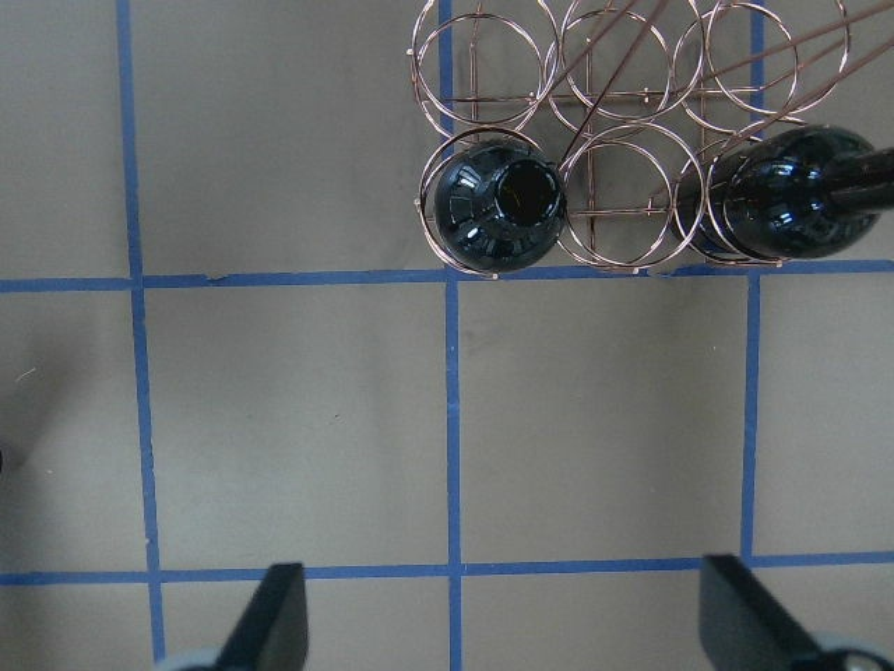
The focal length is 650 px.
Operator: Before grasping the basket near x=615, y=84, what lateral and vertical alignment move is needed? Round it. Tell me briefly.
Robot: Adjust 11 cm right and 22 cm up.
Operator: what's the forward distance to the basket near x=615, y=84 from the fingertips along the gripper's pointing direction
Round it. Tell me briefly.
Robot: It's 35 cm.
